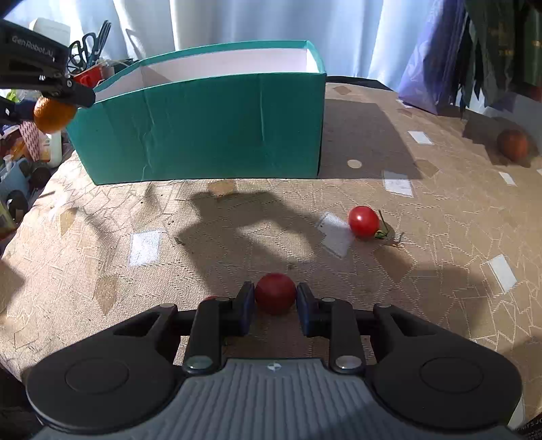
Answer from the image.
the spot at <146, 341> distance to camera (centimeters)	6.2
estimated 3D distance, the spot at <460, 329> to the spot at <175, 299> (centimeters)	22.4
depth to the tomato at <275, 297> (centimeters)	13.6
